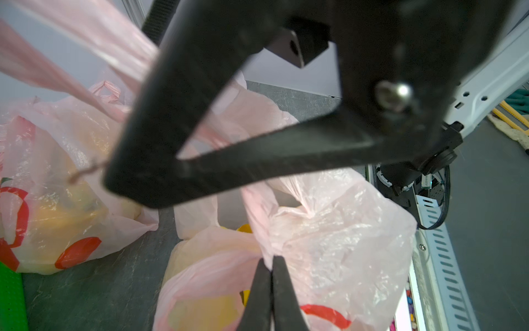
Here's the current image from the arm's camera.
What is the current distance between the fingertips and the bag located at (67, 223), in cm?
Answer: 29.1 centimeters.
